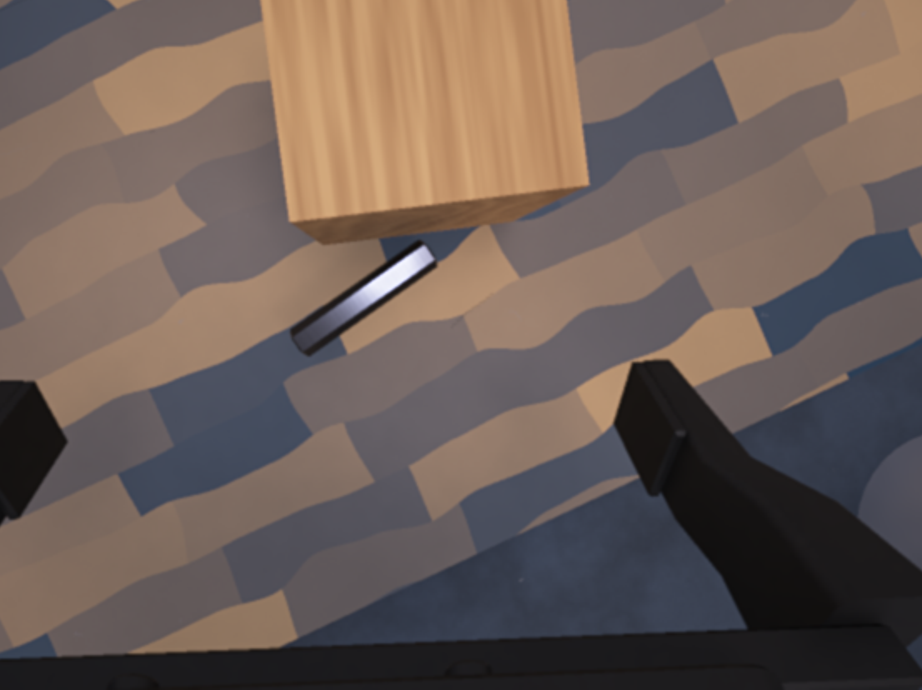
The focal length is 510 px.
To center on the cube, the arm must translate right.
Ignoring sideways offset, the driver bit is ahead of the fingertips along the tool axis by 4.6 centimeters.
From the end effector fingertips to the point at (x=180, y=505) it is 8.2 centimeters.
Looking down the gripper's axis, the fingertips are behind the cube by 3.0 centimeters.
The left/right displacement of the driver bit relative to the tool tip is 0.3 centimeters right.
